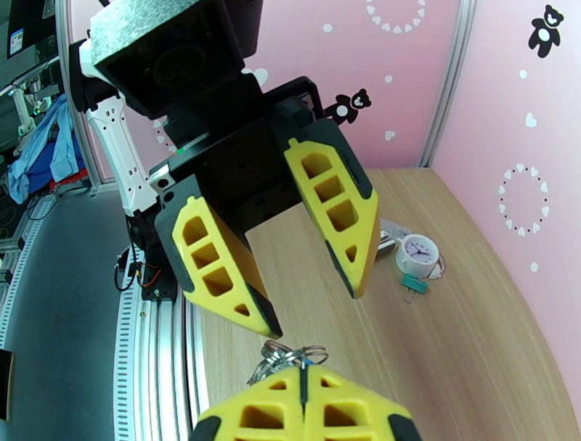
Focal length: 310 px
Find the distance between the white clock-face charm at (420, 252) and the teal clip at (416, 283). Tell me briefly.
Straight line: 7.2 centimetres.
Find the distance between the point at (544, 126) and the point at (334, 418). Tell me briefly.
Straight line: 72.6 centimetres.
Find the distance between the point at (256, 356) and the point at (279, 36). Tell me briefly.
Straight line: 67.8 centimetres.
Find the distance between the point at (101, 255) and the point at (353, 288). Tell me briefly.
Straight line: 63.0 centimetres.
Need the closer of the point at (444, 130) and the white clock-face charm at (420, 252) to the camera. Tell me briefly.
The white clock-face charm at (420, 252).
